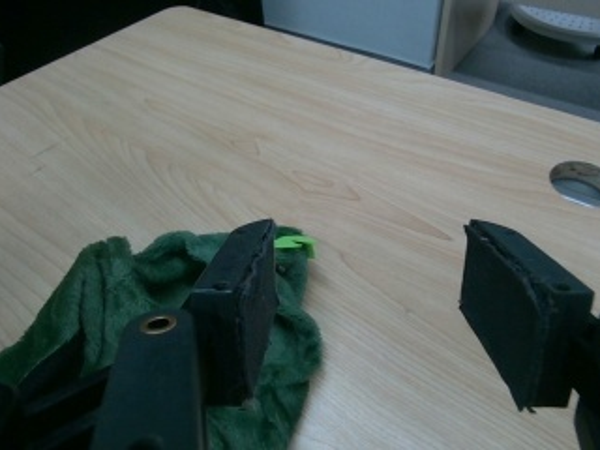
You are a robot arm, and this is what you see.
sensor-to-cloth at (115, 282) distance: 23.0cm
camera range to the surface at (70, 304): 21.4cm
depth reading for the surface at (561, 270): 7.1cm
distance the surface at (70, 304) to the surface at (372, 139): 24.5cm
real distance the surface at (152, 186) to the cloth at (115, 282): 11.9cm
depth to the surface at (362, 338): 22.8cm
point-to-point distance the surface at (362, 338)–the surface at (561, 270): 16.7cm
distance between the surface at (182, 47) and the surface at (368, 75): 22.8cm
